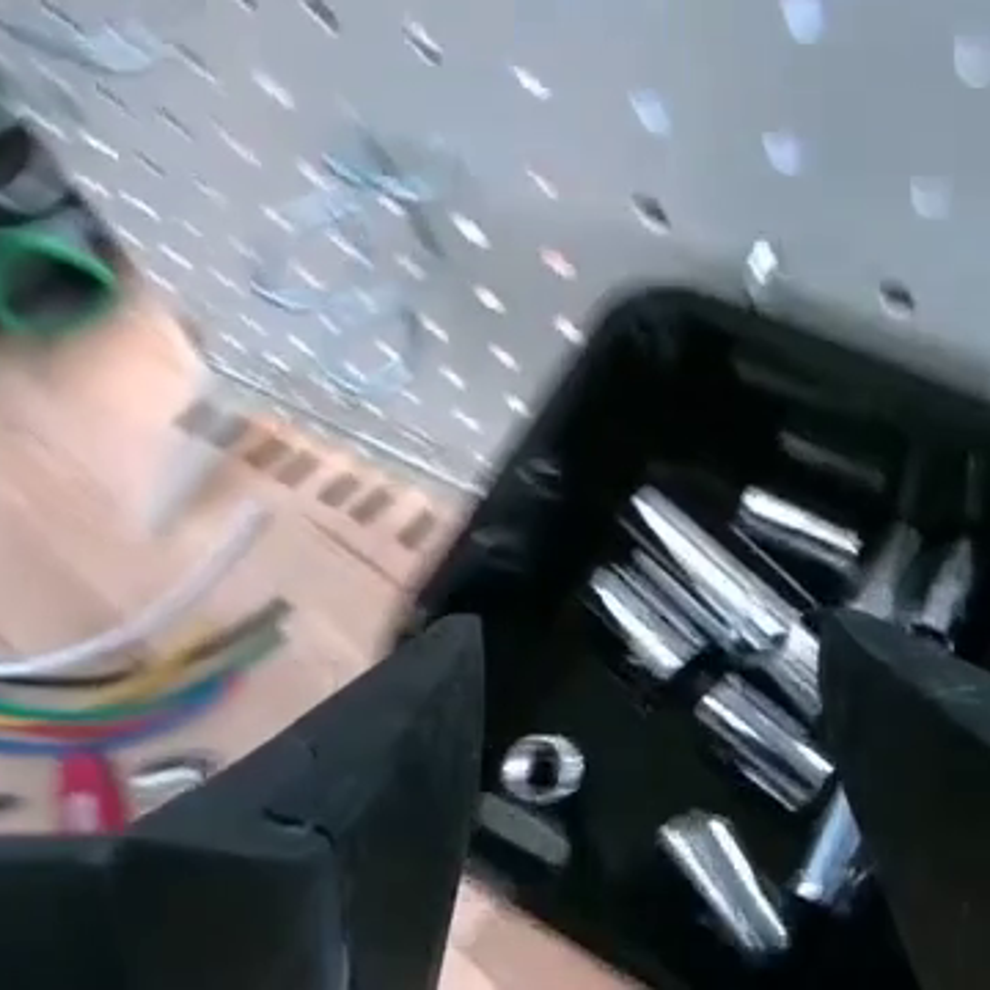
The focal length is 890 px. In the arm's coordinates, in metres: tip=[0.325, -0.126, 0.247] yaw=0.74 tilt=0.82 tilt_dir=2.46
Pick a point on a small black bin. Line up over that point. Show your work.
Small black bin: pixel (782, 595)
Going straight down, the gripper lands at: (690, 756)
Gap right in the picture: about 0.021 m
Gap up in the picture: about 0.031 m
Picture right, in the arm's axes = (cos(yaw), sin(yaw)) = (cos(0.74), sin(0.74)) = (0.738, 0.674)
Picture up, in the arm's axes = (-sin(yaw), cos(yaw)) = (-0.674, 0.738)
Move = gap right * picture right + gap up * picture up = 0.021 * (0.738, 0.674) + 0.031 * (-0.674, 0.738) = (-0.005, 0.037) m
New position = tip + move = (0.325, -0.126) + (-0.005, 0.037) = (0.320, -0.089) m
Length of the move = sqrt((-0.005)^2 + 0.037^2) = 0.037 m
Already lined up (within 0.02 m)? 0.037 >= 0.02, so no
